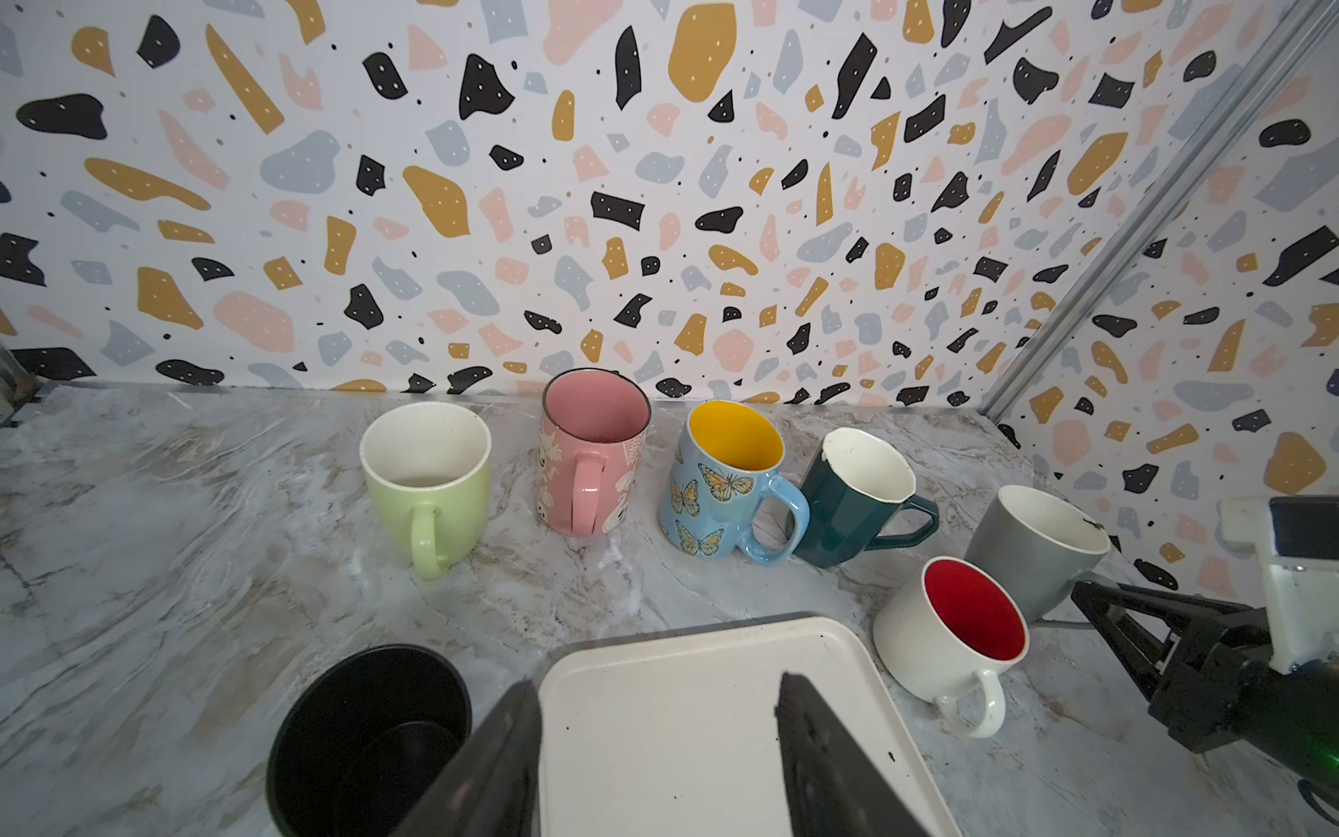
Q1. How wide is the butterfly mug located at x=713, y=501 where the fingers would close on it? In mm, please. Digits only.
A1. 114

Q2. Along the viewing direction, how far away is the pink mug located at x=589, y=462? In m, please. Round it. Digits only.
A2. 0.34

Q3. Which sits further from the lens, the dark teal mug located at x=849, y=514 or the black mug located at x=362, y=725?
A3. dark teal mug

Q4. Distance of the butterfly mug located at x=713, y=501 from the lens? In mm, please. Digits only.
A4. 384

